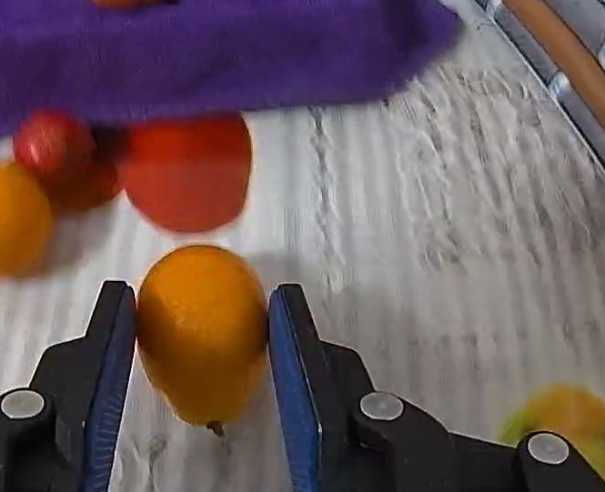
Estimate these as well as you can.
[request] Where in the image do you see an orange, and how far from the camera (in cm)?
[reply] (203, 331), 10.8cm
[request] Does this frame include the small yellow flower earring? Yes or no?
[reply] No.
